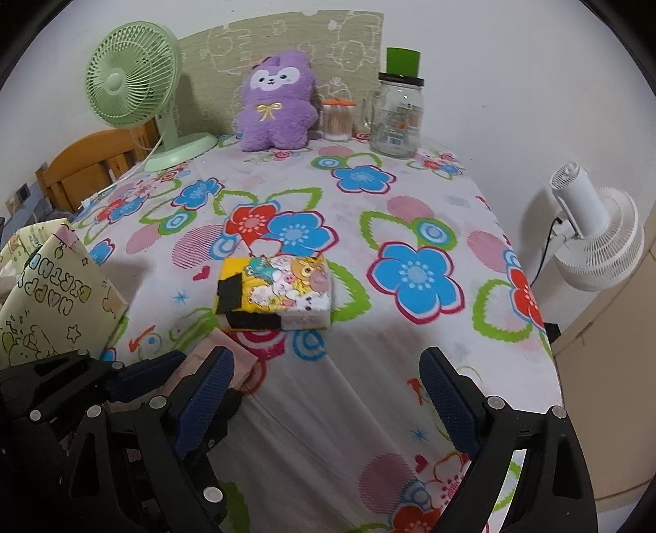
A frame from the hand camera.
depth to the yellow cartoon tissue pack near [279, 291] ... 15.2 centimetres
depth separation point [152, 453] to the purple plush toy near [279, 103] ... 29.3 centimetres
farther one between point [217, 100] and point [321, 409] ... Point [217, 100]
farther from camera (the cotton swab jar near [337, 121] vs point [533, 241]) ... Point [533, 241]
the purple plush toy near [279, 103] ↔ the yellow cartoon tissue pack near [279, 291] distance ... 35.7 centimetres
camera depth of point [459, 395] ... 7.4 centimetres
